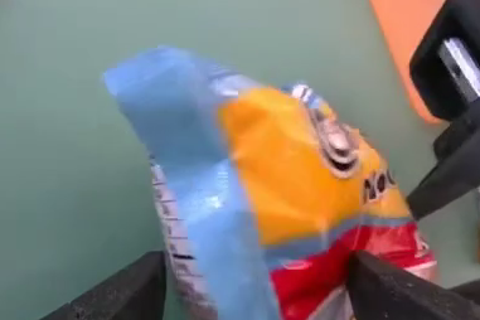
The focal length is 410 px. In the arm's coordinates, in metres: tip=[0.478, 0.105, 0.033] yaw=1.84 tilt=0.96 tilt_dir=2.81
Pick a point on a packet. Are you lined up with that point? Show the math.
Packet: pixel (277, 195)
Going straight down, the gripper lands at: (190, 285)
Error right in the image ≈ -0.015 m, ignoring height (the point only appears right of the landing spot because of the viewpoint)
Error up in the image ≈ 0.010 m
Image right, in the arm's axes = (cos(yaw), sin(yaw)) = (cos(1.84), sin(1.84)) = (-0.266, 0.964)
Image up, in the arm's axes = (-sin(yaw), cos(yaw)) = (-0.964, -0.266)
Move = error right × image right + error up × image up = -0.015 × (-0.266, 0.964) + 0.010 × (-0.964, -0.266) = (-0.006, -0.017) m
New position = tip + move = (0.478, 0.105) + (-0.006, -0.017) = (0.472, 0.088) m
Distance to move = √((-0.006)² + (-0.017)²) = 0.018 m
Lined up (within 0.02 m)? 0.018 < 0.02, so yes
